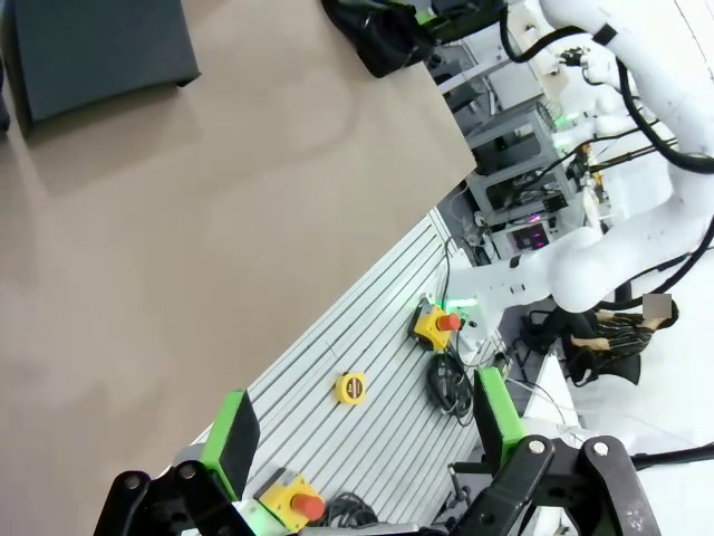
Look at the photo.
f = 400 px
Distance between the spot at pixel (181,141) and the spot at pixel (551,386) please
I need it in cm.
about 116.3 centimetres

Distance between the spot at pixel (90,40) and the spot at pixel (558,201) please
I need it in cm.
about 274.6 centimetres

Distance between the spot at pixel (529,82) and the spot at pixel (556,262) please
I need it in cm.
about 325.6 centimetres

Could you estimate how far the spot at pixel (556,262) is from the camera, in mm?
about 787 millimetres

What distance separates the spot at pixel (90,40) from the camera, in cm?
about 31.3 centimetres

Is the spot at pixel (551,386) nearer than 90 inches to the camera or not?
yep

